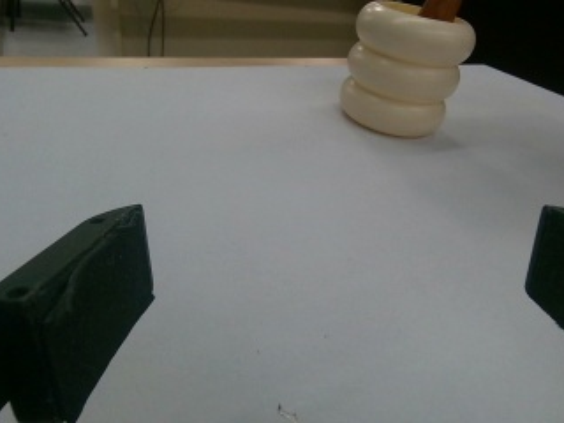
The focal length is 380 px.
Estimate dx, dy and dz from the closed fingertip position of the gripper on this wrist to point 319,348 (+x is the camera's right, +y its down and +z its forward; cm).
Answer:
(0.1, 5.5, 4.8)

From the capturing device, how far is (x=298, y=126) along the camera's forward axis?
13.19 inches

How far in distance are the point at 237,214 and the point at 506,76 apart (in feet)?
1.978

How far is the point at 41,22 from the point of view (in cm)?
291.7

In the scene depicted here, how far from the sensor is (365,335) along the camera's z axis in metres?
0.167

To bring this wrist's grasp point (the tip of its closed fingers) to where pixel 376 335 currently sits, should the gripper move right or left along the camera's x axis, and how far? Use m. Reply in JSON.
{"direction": "right", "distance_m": 0.027}

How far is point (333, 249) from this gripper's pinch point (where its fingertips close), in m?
0.102

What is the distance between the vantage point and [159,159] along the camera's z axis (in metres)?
0.259

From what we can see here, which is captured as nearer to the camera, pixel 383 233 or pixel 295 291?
pixel 295 291

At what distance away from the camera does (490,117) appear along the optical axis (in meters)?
0.443

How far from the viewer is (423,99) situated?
32.3cm

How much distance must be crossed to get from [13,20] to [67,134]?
134.98 inches

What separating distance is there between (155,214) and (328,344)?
0.117 metres

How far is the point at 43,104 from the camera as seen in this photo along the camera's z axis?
0.976 feet

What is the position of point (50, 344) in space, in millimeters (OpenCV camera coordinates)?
(-35, 20, 60)

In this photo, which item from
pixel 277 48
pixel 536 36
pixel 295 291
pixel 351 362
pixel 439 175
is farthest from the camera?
pixel 277 48

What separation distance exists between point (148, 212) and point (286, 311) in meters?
0.096

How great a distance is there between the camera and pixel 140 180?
236 millimetres

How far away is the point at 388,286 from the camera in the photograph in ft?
0.634

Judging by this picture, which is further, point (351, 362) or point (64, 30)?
point (64, 30)

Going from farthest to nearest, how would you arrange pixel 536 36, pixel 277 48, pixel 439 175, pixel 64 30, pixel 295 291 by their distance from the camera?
1. pixel 64 30
2. pixel 277 48
3. pixel 536 36
4. pixel 439 175
5. pixel 295 291

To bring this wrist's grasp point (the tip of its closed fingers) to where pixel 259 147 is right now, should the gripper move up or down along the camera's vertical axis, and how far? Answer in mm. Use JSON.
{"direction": "up", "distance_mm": 51}

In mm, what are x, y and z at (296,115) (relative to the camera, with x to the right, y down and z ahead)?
(14, -89, 354)

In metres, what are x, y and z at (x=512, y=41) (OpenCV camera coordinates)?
(0.508, -0.376, 0.818)

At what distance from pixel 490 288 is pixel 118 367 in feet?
0.603

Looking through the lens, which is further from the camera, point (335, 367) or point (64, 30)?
point (64, 30)

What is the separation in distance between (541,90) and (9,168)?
684 mm
